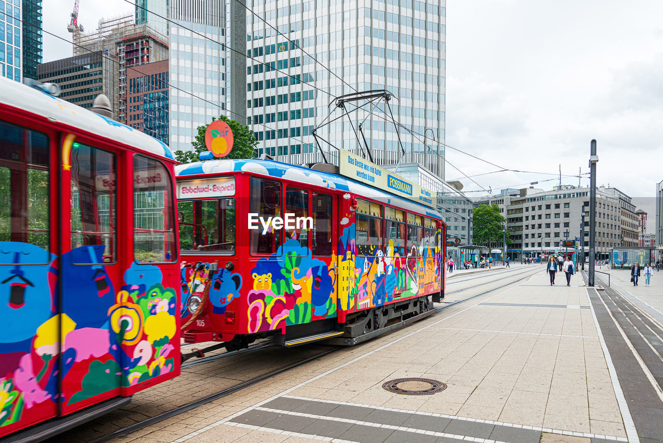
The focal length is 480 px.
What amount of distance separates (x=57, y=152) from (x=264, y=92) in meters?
72.0

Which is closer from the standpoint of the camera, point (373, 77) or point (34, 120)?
point (34, 120)

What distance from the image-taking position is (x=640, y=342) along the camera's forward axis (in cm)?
1011

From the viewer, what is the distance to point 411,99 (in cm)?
6769

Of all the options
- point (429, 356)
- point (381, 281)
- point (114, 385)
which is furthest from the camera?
point (381, 281)

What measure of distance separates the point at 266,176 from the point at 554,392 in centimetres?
488

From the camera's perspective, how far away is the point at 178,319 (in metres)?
5.31

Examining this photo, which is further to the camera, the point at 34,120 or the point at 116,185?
the point at 116,185

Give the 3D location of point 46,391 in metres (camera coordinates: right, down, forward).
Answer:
(-2.23, 1.33, 3.72)

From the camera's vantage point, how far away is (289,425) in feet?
16.5

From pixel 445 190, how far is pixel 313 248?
64299 mm

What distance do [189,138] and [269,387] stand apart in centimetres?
7516

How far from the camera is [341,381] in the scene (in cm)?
676

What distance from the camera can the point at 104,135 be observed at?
4438mm

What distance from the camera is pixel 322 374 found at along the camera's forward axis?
23.5 feet

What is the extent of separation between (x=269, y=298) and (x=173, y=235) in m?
1.99

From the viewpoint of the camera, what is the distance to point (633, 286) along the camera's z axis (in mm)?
29000

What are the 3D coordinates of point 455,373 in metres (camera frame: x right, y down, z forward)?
(1.88, 2.31, 7.26)

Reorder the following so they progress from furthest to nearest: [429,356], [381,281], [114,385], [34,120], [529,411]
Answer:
1. [381,281]
2. [429,356]
3. [529,411]
4. [114,385]
5. [34,120]

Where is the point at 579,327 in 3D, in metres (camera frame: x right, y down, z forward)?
(6.25, 2.67, 12.00)

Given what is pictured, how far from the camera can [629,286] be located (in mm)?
28688

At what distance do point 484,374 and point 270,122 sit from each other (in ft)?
225

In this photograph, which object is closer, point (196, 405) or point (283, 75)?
point (196, 405)
